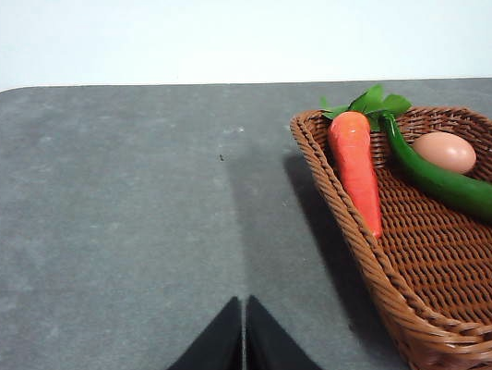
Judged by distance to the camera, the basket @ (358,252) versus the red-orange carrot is closer.
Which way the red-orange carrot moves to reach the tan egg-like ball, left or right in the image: right.
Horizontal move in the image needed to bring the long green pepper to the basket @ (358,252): left.
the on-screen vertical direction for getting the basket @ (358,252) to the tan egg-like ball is up
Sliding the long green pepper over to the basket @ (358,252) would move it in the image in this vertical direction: down.
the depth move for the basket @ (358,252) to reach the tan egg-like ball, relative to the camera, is farther
